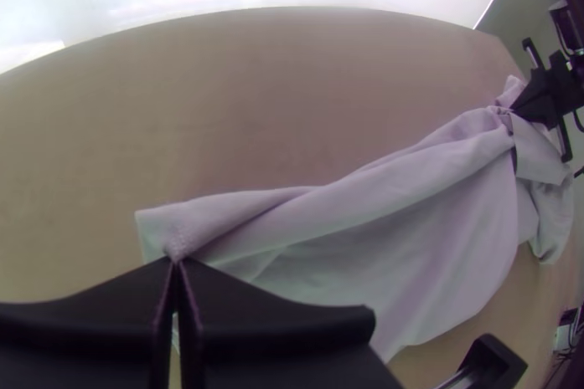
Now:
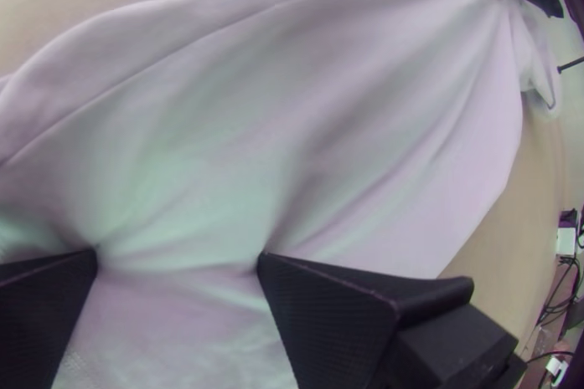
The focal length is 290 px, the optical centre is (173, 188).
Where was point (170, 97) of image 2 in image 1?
[274, 256]
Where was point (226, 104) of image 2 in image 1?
[300, 263]
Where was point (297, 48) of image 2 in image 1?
[341, 231]
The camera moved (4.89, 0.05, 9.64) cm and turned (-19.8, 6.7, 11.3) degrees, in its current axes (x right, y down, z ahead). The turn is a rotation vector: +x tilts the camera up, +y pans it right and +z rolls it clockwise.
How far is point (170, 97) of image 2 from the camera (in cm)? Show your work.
In image 1: (274, 256)
Lens distortion: too large to triangulate
Estimated depth ≈ 9.9 cm
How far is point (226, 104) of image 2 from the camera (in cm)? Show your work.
In image 1: (300, 263)
Lens distortion: too large to triangulate
Estimated depth ≈ 10.2 cm
